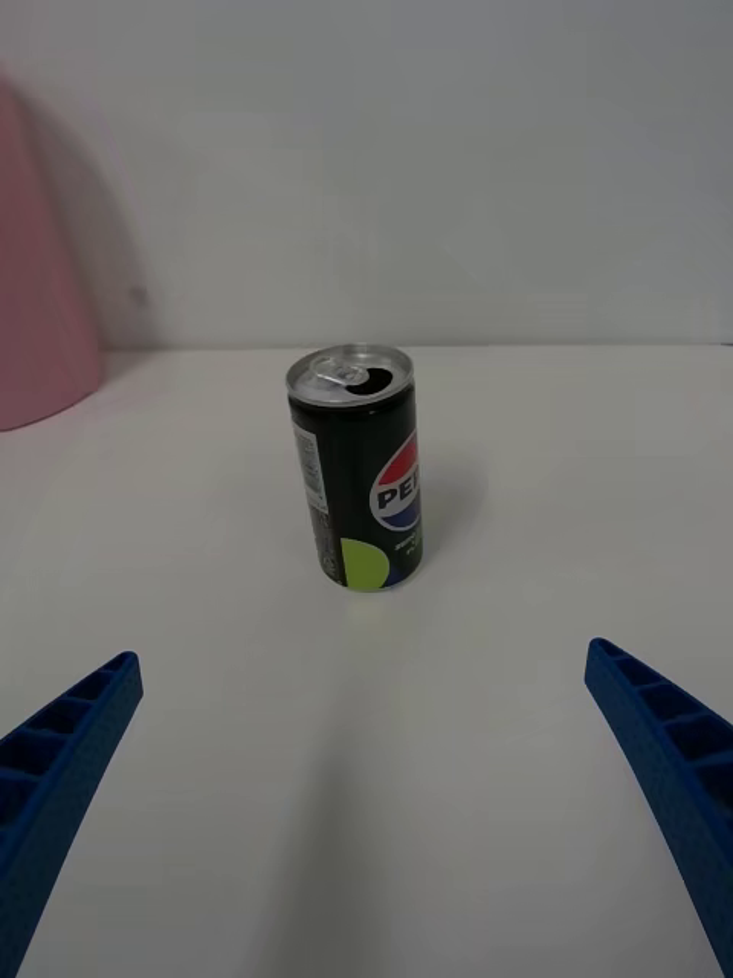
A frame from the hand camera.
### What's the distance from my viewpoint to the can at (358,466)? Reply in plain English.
About 24.1 centimetres from the camera.

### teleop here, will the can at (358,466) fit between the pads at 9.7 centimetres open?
Yes

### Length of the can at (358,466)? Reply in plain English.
It's about 11.3 centimetres long.

